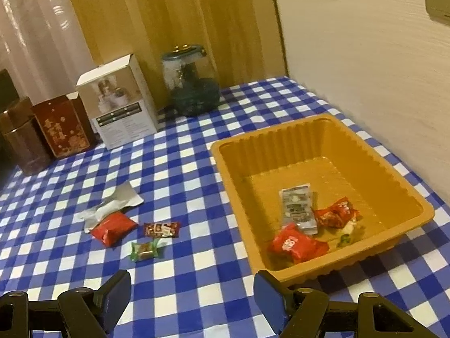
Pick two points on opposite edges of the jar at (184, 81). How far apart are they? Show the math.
Physical size: about 12.0 cm
Endpoints: (166, 87), (215, 71)
Size in pixels = sqrt((215 - 166)^2 + (87 - 71)^2) = 52 px
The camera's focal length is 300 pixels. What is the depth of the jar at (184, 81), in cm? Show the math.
Distance from the camera = focal length * physical size / size in pixels = 300 * 12.0 / 52 = 69.2 cm
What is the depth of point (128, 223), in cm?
45.9
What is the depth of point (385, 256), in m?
0.297
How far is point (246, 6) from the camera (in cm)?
65.3
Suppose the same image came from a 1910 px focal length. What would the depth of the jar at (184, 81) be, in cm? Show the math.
Distance from the camera = focal length * physical size / size in pixels = 1910 * 12.0 / 52 = 440.8 cm
